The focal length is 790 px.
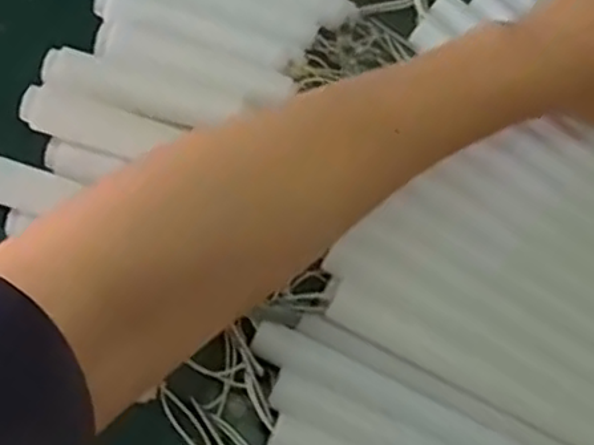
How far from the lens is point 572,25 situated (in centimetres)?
32.9

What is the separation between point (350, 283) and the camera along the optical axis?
0.382 m

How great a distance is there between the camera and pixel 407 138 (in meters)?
0.280

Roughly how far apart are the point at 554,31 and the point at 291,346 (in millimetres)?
168

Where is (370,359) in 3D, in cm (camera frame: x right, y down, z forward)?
(3.1, 5.8, 34.3)

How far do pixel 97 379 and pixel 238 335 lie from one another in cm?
11.9

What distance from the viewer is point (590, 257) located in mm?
366

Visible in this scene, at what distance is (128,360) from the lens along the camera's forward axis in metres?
0.224

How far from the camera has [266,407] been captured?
32.6 centimetres

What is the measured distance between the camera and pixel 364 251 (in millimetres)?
383

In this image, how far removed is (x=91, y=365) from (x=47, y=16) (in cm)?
25.1

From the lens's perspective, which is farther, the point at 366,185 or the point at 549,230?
the point at 549,230

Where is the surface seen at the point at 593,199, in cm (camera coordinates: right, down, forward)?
(13.3, -1.1, 36.9)

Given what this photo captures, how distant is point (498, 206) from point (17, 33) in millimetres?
257

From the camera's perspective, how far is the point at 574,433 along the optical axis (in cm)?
34.8

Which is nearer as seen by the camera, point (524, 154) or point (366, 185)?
point (366, 185)

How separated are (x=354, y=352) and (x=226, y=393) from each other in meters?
0.057

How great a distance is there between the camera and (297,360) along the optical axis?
0.332 metres

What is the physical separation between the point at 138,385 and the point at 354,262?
0.559 feet

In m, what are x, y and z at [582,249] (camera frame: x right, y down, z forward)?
(0.128, 0.012, 0.368)
